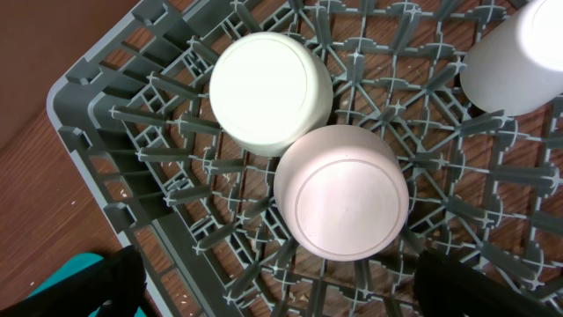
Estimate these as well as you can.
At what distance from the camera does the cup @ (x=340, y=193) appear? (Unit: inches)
The camera is 8.5in from the cup @ (x=340, y=193).
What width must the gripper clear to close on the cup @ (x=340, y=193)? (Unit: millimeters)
Around 98mm, I'd say.
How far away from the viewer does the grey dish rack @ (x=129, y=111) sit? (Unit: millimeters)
294mm from the camera.
